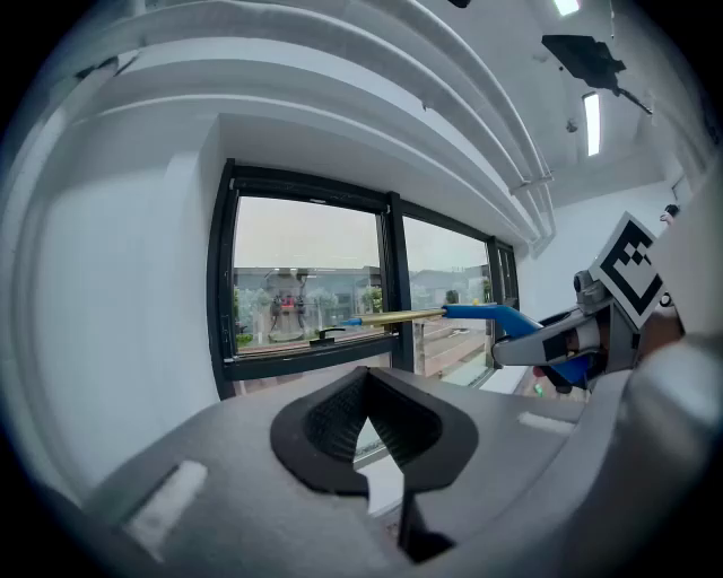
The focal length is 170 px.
- Quick one: depth of point (338, 359)? (in mm) Answer in JSON.
- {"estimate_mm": 760}
- Please tell me the depth of point (465, 199) as seen from the camera. (in mm) Answer in JSON.
- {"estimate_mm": 1033}
- what is distance of point (203, 266) to the camera
(in mm) Answer in JSON.
- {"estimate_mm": 475}
- Could you tell me how far apart point (287, 356) and point (221, 359) really are? (in mm) Answer in JSON.
- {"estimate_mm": 261}
- which is deeper point (221, 359) or point (232, 298)
Answer in JSON.
- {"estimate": "point (232, 298)"}
- Tell me if point (447, 259) is nearer to the camera than 910 mm. Answer in JSON.
- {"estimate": false}
- Give the depth of point (287, 356) relative to the camera. (in mm) Answer in JSON.
- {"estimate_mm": 659}
